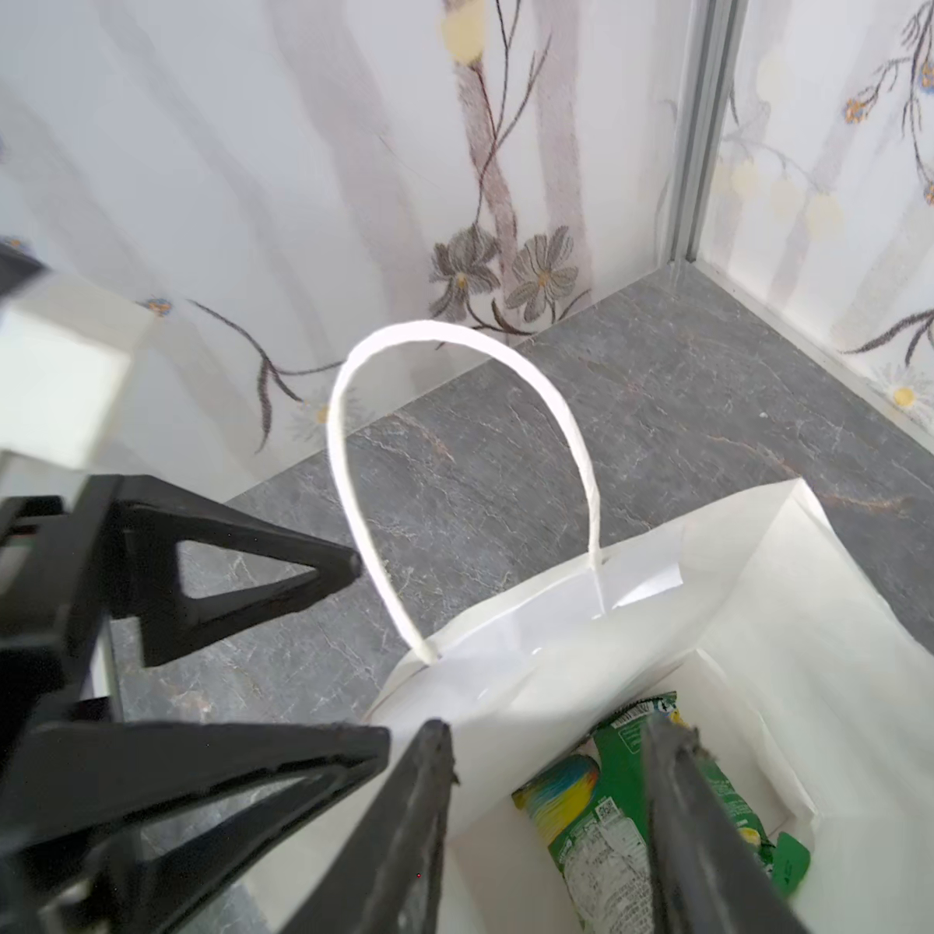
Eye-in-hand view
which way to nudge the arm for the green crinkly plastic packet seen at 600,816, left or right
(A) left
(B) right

(B)

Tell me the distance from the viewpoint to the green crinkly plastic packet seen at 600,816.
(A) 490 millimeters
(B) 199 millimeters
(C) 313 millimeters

(C)

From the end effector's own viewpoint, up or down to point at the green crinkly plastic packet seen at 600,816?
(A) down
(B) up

(A)

